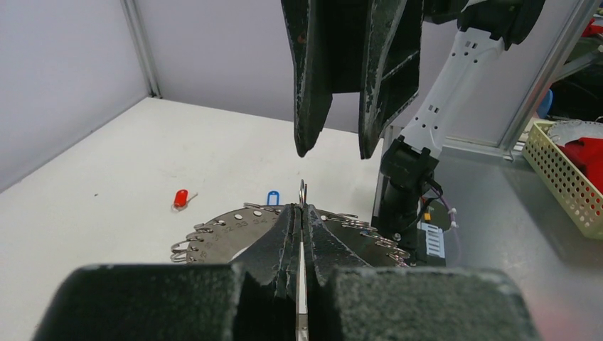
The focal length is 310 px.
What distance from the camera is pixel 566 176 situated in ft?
1.956

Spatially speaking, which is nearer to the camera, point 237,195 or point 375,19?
point 375,19

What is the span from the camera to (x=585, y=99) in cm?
189.8

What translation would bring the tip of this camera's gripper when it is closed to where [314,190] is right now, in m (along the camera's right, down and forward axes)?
(0.021, 0.015, 0.470)

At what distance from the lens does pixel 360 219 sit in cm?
56.5

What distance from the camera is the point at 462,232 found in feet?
1.822

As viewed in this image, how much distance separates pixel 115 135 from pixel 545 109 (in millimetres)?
2091

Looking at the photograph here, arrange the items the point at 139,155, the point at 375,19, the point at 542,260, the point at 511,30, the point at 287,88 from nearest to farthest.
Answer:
the point at 375,19 → the point at 511,30 → the point at 542,260 → the point at 139,155 → the point at 287,88

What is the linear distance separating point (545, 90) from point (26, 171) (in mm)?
1110

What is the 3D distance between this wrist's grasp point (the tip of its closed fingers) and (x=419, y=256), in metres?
0.425

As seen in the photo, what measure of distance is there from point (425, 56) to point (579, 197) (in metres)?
0.413

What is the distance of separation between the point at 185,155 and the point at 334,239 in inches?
25.87

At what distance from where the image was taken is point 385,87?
0.162m

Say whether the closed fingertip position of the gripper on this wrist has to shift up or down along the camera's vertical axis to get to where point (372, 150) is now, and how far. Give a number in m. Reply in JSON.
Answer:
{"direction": "up", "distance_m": 0.029}

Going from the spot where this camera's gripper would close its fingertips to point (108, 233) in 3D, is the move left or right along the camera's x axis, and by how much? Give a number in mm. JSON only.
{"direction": "left", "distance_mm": 332}

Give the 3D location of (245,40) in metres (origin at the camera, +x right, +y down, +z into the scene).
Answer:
(-0.153, -0.345, 0.791)

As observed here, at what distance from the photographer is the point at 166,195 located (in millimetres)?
594

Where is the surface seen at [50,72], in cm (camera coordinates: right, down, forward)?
(-54.9, -22.0, 65.8)

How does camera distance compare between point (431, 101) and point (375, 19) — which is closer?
point (375, 19)

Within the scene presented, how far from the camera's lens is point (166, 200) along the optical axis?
0.583 meters

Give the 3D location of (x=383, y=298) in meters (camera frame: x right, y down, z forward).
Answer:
(0.008, 0.013, 0.032)

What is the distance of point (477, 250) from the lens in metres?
0.527

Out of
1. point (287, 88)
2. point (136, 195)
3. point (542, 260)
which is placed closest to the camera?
point (542, 260)

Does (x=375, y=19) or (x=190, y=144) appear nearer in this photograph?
(x=375, y=19)

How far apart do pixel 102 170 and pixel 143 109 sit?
0.264 metres

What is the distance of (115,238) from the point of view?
51.2 centimetres

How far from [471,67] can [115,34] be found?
2.757ft
